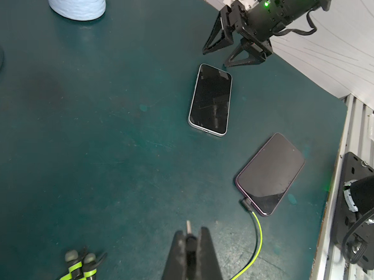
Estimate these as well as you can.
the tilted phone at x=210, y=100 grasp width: 0.074 m.
